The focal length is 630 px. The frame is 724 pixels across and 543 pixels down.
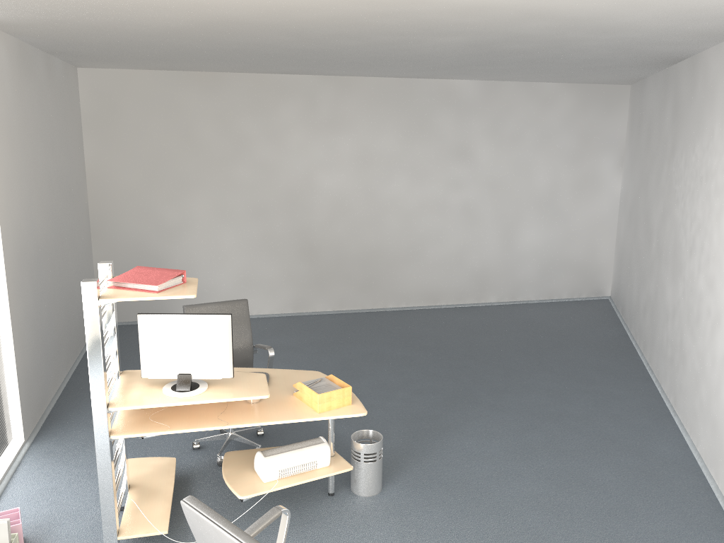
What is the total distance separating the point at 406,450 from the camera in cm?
467

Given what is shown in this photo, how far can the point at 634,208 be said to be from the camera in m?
7.71

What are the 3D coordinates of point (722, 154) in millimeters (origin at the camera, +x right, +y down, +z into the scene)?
(2586, -838, 4492)

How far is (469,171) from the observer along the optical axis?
27.1 feet

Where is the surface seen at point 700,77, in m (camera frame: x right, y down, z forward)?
(2.80, -1.61, 5.19)

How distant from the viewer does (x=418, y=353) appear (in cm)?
673

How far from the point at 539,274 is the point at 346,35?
209 inches

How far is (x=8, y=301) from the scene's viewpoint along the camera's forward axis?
4.42 meters

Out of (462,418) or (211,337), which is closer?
(211,337)

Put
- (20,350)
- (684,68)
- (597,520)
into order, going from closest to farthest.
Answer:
(597,520) → (20,350) → (684,68)

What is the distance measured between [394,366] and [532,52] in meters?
3.20

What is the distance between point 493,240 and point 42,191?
552 centimetres

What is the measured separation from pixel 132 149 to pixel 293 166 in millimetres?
1881

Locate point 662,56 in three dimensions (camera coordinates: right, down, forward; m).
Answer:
(2.64, -1.89, 5.49)

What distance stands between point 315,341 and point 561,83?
4.70 metres

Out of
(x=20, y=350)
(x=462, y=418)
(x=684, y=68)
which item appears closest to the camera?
(x=20, y=350)

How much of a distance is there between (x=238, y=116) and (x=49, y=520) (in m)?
4.99

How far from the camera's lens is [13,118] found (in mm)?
4670

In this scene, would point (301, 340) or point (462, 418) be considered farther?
point (301, 340)

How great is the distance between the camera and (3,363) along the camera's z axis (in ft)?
14.7

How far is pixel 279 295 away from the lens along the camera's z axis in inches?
316

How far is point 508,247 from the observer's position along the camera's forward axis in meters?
8.62

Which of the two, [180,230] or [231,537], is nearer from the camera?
[231,537]
